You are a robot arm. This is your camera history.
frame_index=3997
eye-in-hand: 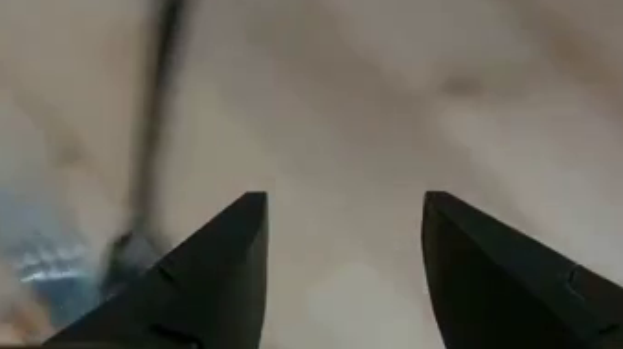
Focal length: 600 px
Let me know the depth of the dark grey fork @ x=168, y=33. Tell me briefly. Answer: Estimated at 16.9 centimeters.
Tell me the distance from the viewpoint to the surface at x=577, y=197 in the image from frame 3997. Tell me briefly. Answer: Close to 16.9 centimeters.
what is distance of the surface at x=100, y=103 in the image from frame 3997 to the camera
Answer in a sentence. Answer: The camera is 18.1 centimeters from the surface at x=100, y=103 in the image from frame 3997.
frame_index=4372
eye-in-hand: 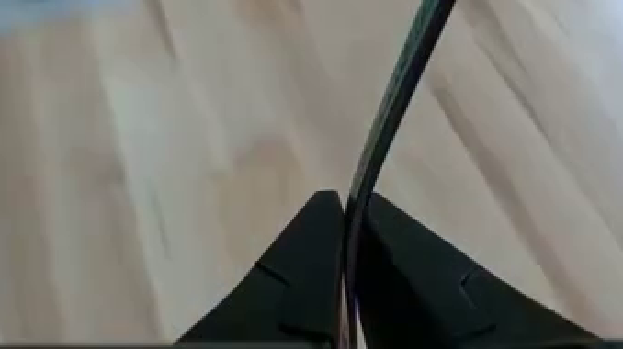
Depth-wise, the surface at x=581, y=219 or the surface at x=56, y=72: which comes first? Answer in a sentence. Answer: The surface at x=581, y=219 sits closer.
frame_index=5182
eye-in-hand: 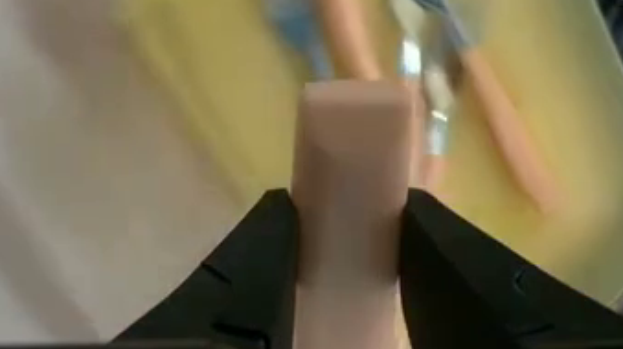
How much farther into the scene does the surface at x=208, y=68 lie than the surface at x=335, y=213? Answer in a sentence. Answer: The gap is 17.7 centimeters.
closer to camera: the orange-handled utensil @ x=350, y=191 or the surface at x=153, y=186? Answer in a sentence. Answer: The orange-handled utensil @ x=350, y=191 is nearer.
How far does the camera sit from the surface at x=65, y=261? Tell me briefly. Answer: 26.7 centimeters or so.
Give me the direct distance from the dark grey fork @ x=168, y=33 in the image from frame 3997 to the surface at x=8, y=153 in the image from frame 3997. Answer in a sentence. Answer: My estimate is 7.0 centimeters.
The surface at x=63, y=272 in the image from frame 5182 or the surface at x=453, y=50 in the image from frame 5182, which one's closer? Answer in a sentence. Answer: The closer one is the surface at x=63, y=272 in the image from frame 5182.
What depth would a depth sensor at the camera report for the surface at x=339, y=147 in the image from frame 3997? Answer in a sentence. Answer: The depth is 17.4 centimeters.
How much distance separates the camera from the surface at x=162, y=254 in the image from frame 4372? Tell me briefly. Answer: Close to 30.2 centimeters.
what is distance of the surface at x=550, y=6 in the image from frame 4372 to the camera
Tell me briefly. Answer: Depth: 37.5 centimeters.
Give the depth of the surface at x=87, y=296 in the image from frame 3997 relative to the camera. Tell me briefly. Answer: Maybe 20.8 centimeters.
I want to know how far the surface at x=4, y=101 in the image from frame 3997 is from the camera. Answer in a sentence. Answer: It's roughly 18.6 centimeters from the lens.
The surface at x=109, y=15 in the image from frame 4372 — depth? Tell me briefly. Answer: 38.4 centimeters or so.
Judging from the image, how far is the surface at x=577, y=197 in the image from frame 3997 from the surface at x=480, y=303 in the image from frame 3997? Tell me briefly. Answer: About 10.0 centimeters apart.
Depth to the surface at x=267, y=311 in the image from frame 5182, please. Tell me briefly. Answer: Approximately 6.7 centimeters.
